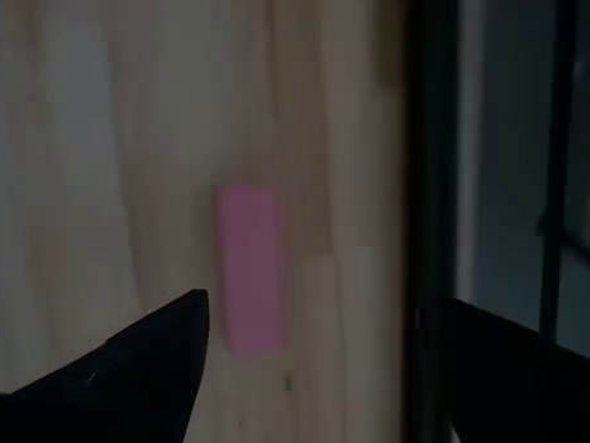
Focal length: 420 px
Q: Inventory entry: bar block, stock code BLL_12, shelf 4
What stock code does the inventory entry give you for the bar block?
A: The stock code for the bar block is BLL_12.
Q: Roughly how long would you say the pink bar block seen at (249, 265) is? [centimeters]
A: 7.2 centimetres
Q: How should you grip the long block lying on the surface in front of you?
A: Across its narrow width, gently.
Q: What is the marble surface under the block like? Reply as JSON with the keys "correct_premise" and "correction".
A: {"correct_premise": false, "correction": "The surface under the block is wood, not marble."}
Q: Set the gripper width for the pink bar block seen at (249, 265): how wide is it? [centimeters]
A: 2.5 centimetres
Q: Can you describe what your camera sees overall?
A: The view is dim and a bit blurry, looking at a pale wooden surface with a pink rectangular block on it. Dark gripper fingers show at the bottom of the view. On the right, past a dark edge, there is a greyish area with thin dark bars.
